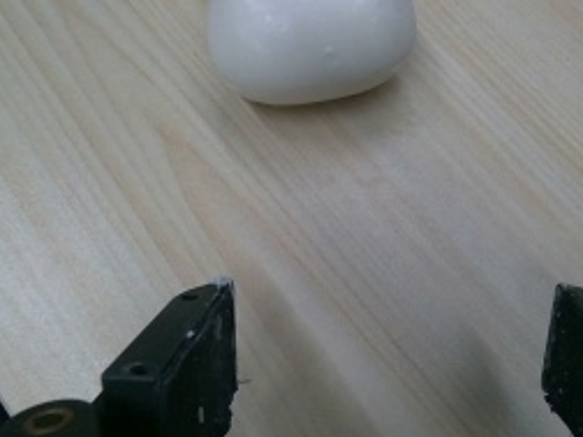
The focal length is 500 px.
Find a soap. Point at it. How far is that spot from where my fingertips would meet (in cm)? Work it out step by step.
Where the fingertips would meet: pixel (381, 306), depth ≈ 11.2 cm
Soap: pixel (313, 47), depth ≈ 11.2 cm
Ahead = object depth - fingertip depth = 11.2 - 11.2 = 0.0 cm
Right of the fingertips ≈ -1.5 cm
Down from the fingertips ≈ -5.8 cm
Straight-line distance = sqrt(ahead^2 + right^2 + down^2) = sqrt(0.0^2 + (-1.5)^2 + (-5.8)^2) = 6.0 cm
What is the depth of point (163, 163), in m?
0.132
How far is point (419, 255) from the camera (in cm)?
12.7
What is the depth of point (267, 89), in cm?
11.7
